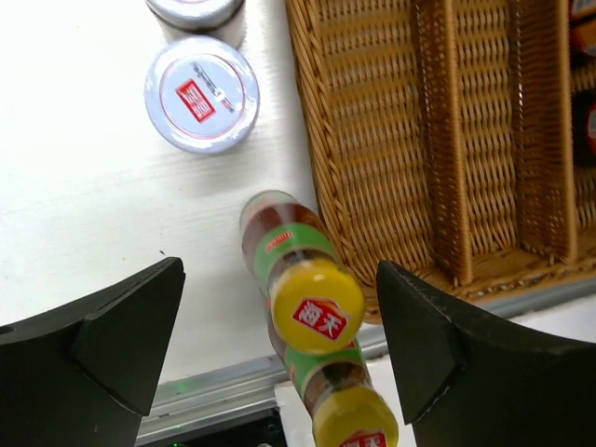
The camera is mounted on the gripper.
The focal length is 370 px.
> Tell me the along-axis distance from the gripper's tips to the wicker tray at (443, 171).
about 13.4 centimetres
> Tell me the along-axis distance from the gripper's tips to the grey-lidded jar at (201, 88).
about 9.8 centimetres
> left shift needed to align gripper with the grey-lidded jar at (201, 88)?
yep
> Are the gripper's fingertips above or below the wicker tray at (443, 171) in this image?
below
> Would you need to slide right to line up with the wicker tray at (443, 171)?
yep
